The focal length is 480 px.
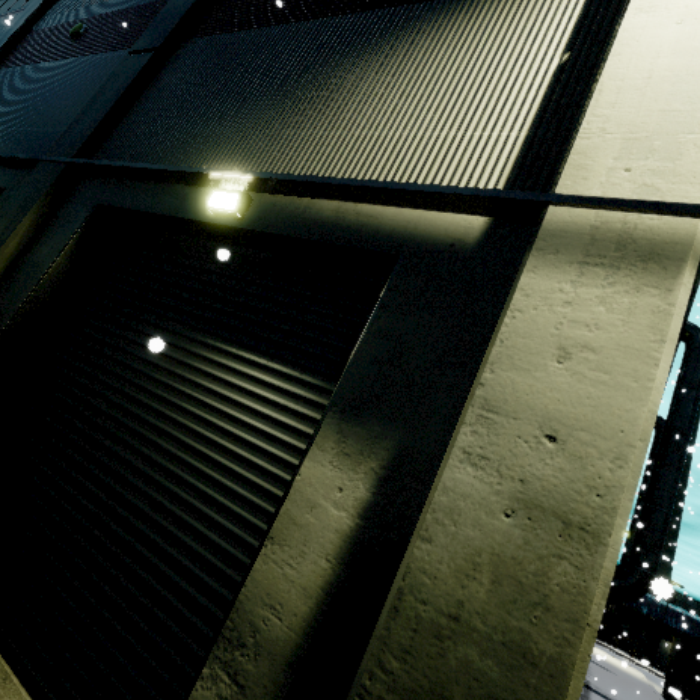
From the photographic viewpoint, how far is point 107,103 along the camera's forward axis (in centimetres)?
758

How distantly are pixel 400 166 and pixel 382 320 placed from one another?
1684 millimetres

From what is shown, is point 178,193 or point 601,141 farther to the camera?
point 178,193

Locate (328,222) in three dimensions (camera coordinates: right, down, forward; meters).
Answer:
(-0.22, -1.24, 4.62)

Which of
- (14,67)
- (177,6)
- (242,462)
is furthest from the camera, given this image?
(14,67)

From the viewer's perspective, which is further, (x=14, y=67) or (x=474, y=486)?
(x=14, y=67)

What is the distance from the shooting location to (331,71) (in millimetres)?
5760

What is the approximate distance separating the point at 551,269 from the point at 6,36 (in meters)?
16.2

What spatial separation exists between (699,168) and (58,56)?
1282 cm

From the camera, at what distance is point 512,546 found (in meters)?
2.67

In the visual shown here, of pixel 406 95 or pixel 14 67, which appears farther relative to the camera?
pixel 14 67

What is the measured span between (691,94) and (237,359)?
14.0ft

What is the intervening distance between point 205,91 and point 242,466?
562cm

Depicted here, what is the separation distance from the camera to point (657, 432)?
33.6 metres

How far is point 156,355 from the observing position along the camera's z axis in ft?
17.3

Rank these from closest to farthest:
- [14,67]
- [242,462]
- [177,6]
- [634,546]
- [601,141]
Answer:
1. [601,141]
2. [242,462]
3. [177,6]
4. [14,67]
5. [634,546]

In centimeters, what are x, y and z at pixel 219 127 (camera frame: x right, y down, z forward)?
(-174, -297, 624)

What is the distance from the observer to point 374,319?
154 inches

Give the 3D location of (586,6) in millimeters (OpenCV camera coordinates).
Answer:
(2261, -3295, 4498)

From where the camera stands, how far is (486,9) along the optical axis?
5083 mm

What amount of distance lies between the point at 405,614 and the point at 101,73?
10.5m

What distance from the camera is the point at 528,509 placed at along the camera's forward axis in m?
2.71

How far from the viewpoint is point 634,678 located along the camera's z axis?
111 ft
